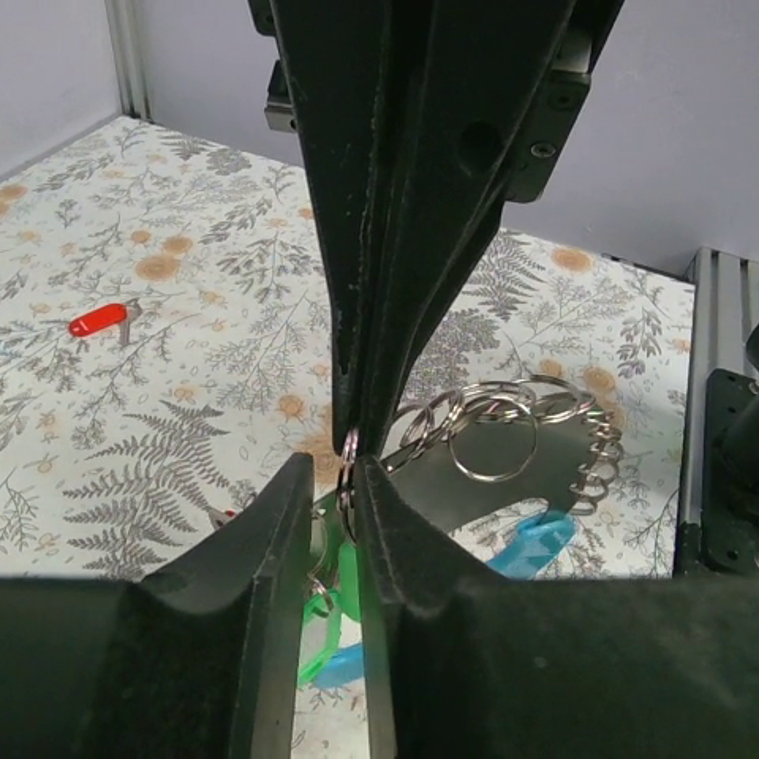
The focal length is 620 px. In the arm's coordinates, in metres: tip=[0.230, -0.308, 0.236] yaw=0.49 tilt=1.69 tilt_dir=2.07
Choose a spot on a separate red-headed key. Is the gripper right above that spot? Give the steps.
Separate red-headed key: at (111, 315)
Going straight down, the gripper lands at: (298, 750)
Error right in the image ≈ -0.174 m
Error up in the image ≈ 0.318 m
Image right, in the arm's axes = (cos(yaw), sin(yaw)) = (cos(0.49), sin(0.49)) = (0.882, 0.471)
Image up, in the arm's axes = (-sin(yaw), cos(yaw)) = (-0.471, 0.882)
Move = error right × image right + error up × image up = -0.174 × (0.882, 0.471) + 0.318 × (-0.471, 0.882) = (-0.303, 0.199) m
Goal = tip + move = (0.230, -0.308) + (-0.303, 0.199) = (-0.073, -0.109) m
Length of the move = √((-0.303)² + 0.199²) = 0.363 m
Lined up (within 0.02 m)? 0.363 ≥ 0.02, so no
